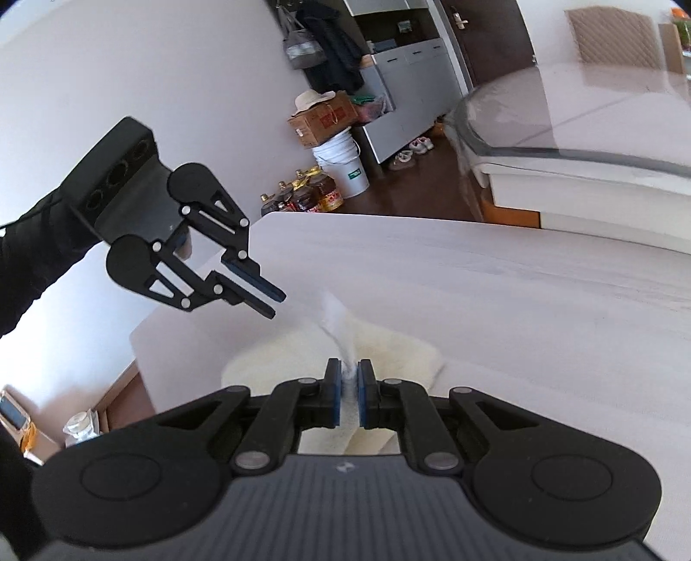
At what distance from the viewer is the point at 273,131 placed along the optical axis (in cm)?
195.6

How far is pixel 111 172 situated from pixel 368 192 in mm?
2120

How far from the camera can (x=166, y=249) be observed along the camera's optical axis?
0.232 meters

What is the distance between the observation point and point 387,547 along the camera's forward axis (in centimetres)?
3.5

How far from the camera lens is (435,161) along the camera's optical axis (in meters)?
2.161

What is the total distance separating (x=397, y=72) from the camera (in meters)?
2.088

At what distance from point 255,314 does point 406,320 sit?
0.656 feet

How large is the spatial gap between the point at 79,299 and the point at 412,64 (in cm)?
297.0

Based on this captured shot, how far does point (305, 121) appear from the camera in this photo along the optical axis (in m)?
1.818

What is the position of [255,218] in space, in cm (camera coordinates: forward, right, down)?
(202.3, -60.9, -48.4)

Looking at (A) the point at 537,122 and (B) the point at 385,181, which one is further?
(B) the point at 385,181

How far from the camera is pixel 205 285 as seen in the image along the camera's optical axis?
0.777 ft

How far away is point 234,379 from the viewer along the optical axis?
28.6 centimetres

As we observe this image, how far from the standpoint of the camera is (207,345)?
38.0cm

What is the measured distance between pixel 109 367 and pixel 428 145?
110.57 inches

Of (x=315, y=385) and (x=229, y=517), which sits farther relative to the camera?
(x=315, y=385)

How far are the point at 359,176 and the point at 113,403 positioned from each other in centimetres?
227.6

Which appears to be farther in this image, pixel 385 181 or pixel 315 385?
pixel 385 181

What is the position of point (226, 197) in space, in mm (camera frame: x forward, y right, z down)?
(257, -104, -82)

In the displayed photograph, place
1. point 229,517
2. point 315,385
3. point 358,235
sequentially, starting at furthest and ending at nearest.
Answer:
point 358,235, point 315,385, point 229,517

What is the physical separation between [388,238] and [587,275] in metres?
0.239

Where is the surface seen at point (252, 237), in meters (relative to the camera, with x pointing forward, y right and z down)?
(0.601, -0.184, -0.106)

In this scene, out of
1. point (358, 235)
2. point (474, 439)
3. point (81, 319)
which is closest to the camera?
point (474, 439)
